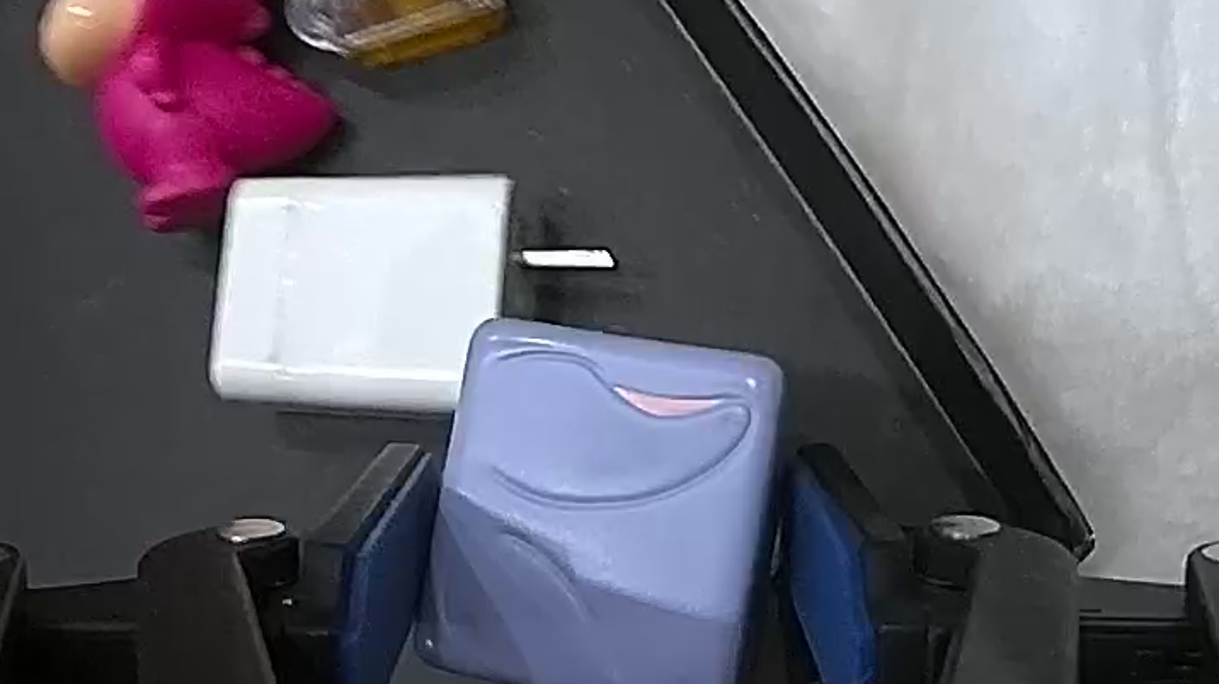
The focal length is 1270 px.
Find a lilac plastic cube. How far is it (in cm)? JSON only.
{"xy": [603, 518], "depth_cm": 12.3}
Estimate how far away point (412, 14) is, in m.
0.21
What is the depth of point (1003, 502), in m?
0.17
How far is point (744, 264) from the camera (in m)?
0.20
